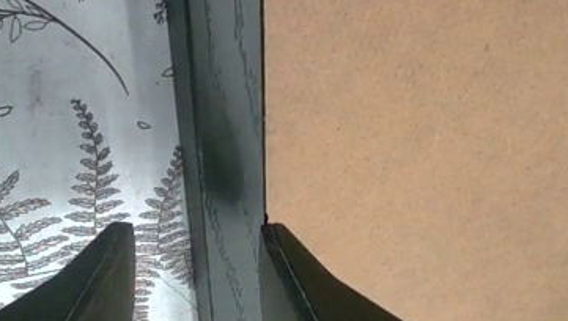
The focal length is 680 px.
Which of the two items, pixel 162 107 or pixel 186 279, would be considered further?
pixel 186 279

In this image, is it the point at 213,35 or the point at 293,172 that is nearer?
the point at 213,35

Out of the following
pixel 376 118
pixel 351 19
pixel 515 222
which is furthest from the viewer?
pixel 515 222

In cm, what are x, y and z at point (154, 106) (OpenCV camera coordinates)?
(-2.9, -1.2, 14.9)

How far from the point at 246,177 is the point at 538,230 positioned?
11.1cm

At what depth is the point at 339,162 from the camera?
175 millimetres

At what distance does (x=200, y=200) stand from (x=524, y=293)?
0.135 meters

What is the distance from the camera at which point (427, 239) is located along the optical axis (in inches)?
8.17

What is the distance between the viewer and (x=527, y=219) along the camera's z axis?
0.221 metres

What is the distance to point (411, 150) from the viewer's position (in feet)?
0.600

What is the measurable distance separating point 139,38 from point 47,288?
0.195ft

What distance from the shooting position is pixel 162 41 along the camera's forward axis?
0.141 metres

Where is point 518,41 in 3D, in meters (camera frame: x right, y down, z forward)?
(0.058, -0.030, 0.176)

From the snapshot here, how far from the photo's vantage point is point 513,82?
183 millimetres

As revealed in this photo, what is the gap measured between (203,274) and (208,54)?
0.216ft

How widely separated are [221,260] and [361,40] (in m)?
0.067

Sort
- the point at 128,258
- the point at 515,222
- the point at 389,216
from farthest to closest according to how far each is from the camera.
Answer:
1. the point at 515,222
2. the point at 389,216
3. the point at 128,258

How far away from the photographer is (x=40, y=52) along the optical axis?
13.0 cm

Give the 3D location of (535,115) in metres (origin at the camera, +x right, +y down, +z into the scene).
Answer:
(0.069, -0.012, 0.194)

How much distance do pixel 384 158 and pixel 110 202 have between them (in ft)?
0.235

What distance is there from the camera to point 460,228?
0.211 metres

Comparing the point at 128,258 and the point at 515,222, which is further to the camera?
the point at 515,222

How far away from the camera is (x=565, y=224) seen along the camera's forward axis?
23.1cm
